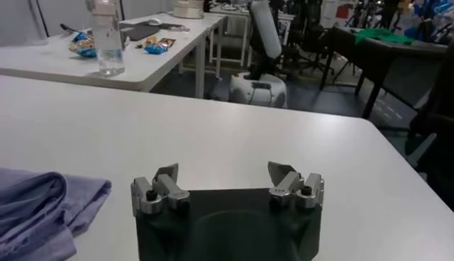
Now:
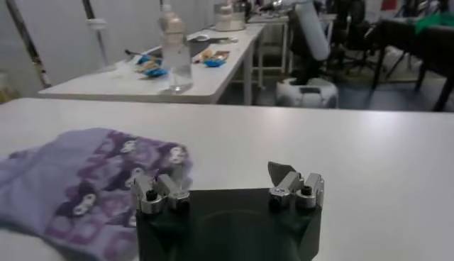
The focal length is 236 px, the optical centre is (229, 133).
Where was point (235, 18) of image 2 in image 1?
[192, 5]
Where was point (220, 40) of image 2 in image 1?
[172, 27]
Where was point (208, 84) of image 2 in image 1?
[141, 71]
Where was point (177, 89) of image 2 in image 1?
[107, 72]
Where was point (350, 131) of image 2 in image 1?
[252, 125]
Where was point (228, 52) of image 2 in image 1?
[174, 41]
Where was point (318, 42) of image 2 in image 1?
[271, 40]
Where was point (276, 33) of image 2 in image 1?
[239, 26]
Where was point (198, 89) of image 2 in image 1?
[129, 74]
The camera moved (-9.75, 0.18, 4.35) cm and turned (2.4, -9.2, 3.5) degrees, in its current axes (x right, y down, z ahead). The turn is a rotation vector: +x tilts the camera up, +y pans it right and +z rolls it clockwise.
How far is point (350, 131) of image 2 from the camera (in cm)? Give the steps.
Match in image 1: (252, 125)
Lens distortion: small
With the camera's turn undone = (252, 125) rotated by (-2.4, 9.2, -3.5) degrees = (291, 132)
Disparity in x = 291 − 350 = -59 px
Pixels from centre = 291 − 229 = 62 px
Depth = (focal length × move right − pixels from centre × move ahead) / disparity = (236 × (-9.75) − 62 × 4.35) / (-59) = (-2301 − 269.7) / (-59) = -2570.7 / (-59) = 43.6 cm
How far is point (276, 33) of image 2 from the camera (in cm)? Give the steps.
Match in image 1: (239, 26)
Lens distortion: small
With the camera's turn undone = (239, 26) rotated by (-2.4, 9.2, -3.5) degrees = (271, 34)
Disparity in x = 271 − 276 = -5 px, too small to triangulate
Depth ≈ 487.9 cm
